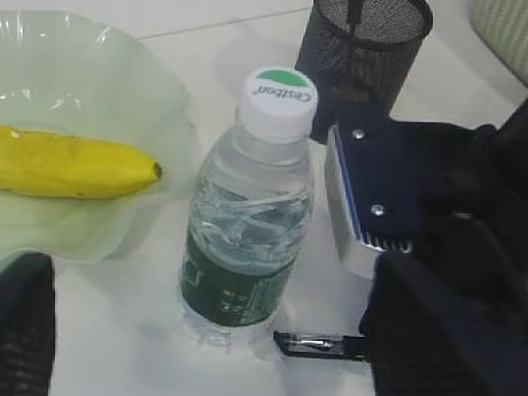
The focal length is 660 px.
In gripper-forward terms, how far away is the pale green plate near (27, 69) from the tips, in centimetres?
The approach-axis offset between the TCP and the pale green plate near (27, 69) is 36.8 centimetres.
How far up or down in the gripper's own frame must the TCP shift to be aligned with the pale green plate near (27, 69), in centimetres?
The up/down offset of the pale green plate near (27, 69) from the tool axis, in the end effector's frame, is 6.4 centimetres down.
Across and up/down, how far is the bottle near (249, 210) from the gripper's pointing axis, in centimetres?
The sideways and vertical offset from the gripper's axis to the bottle near (249, 210) is 1.8 centimetres right and 6.9 centimetres down.
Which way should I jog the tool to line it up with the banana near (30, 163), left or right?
With respect to the fingers, the banana near (30, 163) is located on the left.
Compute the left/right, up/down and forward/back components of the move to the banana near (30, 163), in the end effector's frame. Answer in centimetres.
In gripper coordinates, the offset from the fingertips to the banana near (30, 163) is 11.2 centimetres left, 9.8 centimetres down and 27.5 centimetres forward.
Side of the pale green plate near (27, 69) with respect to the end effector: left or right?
With the gripper as reference, the pale green plate near (27, 69) sits to the left.
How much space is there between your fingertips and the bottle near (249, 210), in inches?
Distance from the claw tips to the bottle near (249, 210) is estimated at 7.0 inches.
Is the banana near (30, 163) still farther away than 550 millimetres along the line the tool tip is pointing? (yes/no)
No.
